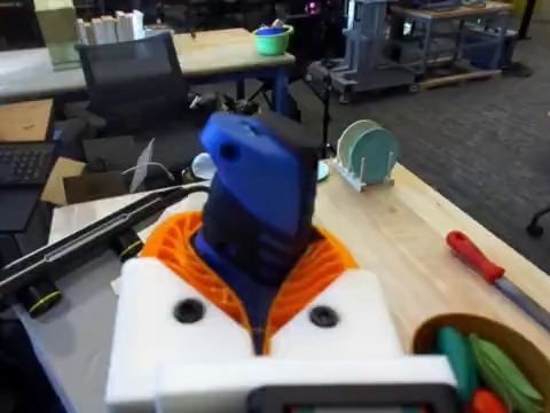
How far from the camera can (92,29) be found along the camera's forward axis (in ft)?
6.385

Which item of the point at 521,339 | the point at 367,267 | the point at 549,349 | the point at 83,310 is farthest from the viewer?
the point at 367,267

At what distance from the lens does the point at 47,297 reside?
246 mm

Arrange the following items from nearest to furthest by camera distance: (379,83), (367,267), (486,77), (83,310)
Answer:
(83,310)
(367,267)
(379,83)
(486,77)

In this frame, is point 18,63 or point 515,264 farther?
point 18,63

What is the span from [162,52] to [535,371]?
5.384ft

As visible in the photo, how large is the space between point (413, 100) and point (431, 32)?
0.702 metres

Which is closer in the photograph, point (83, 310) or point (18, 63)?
point (83, 310)

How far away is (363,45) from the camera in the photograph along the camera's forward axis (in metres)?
3.972

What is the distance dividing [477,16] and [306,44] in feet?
5.512

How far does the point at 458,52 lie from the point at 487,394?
4.842m

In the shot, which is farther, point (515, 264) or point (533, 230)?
point (533, 230)

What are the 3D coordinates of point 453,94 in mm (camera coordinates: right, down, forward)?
(1729, -1091, 4160)

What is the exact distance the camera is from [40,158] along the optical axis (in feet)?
3.148

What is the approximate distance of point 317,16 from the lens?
13.527 ft

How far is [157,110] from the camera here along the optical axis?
5.532 ft

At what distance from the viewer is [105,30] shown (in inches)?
77.09

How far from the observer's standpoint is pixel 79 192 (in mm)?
1005

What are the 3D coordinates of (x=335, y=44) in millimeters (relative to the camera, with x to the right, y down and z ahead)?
(619, -1683, 4354)

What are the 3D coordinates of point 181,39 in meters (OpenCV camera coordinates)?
(-0.588, -1.050, 2.591)

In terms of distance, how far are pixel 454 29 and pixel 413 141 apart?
7.247 feet

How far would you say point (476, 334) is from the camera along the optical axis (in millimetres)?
485

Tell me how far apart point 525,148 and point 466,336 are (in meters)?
3.188
